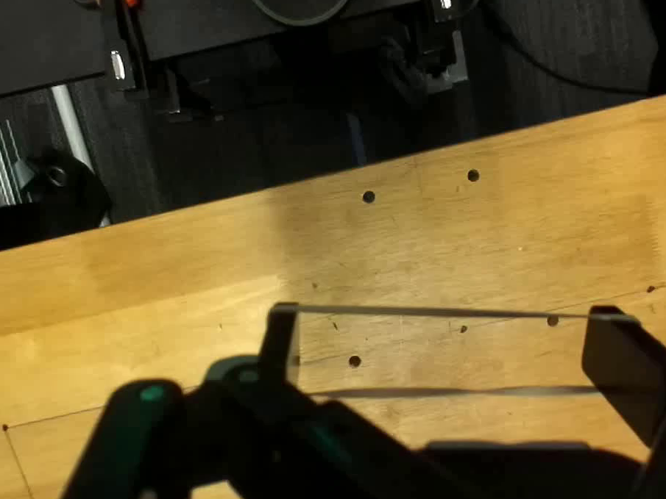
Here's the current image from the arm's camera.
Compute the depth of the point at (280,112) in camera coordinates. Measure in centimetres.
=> 123.6 cm.
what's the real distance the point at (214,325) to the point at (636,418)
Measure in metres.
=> 0.359 m.
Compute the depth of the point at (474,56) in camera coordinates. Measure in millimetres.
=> 1192 mm.
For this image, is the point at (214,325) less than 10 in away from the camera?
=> No.
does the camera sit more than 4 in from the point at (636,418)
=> Yes.
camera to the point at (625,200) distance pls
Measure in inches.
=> 16.2 in.
